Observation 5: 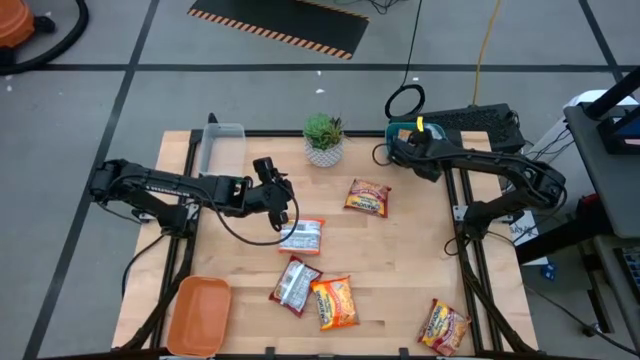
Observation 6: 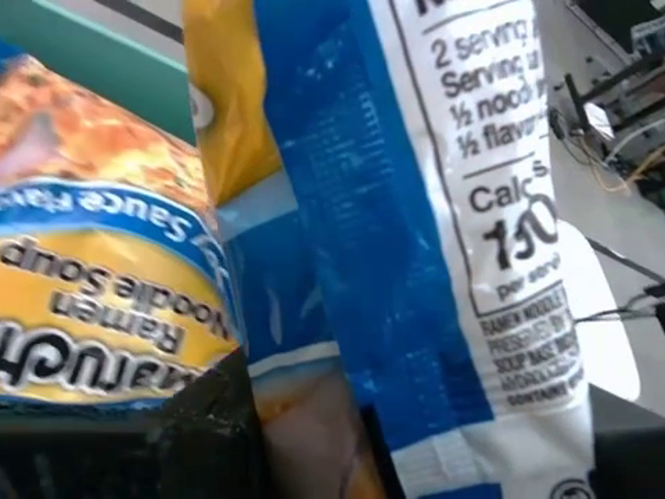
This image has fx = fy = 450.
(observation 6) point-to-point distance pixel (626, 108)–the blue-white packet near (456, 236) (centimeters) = 426.0
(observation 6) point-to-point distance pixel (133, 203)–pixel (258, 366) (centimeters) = 9.3
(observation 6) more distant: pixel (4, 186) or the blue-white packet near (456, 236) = pixel (4, 186)
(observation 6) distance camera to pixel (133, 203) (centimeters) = 13.7
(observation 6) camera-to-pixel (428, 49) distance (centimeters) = 4.9
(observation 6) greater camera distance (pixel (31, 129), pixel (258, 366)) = pixel (31, 129)
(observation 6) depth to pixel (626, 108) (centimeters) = 350.3
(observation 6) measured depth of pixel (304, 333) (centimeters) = 6.2
